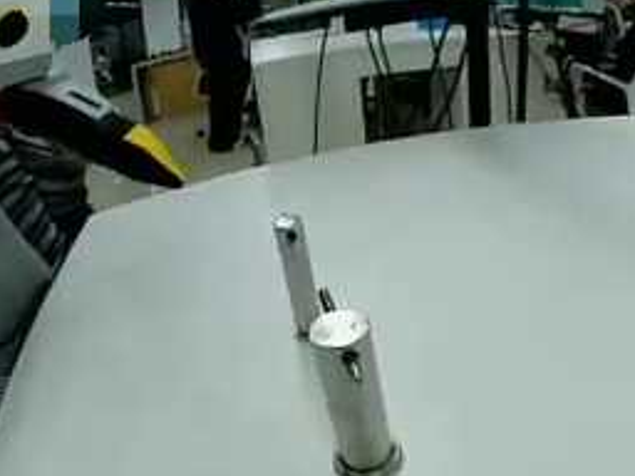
ok so the spot at [239, 442] and the spot at [348, 276], which one is further away from the camera in this shot
[a] the spot at [239, 442] [b] the spot at [348, 276]
Answer: b
Looking at this photo, is the spot at [264, 298] or the spot at [606, 373] farther from where the picture was taken?
[a] the spot at [264, 298] [b] the spot at [606, 373]
Answer: a
Give me the depth of the spot at [467, 321].
[a] 467 millimetres [b] 259 millimetres [c] 843 millimetres [d] 1521 millimetres
Answer: b
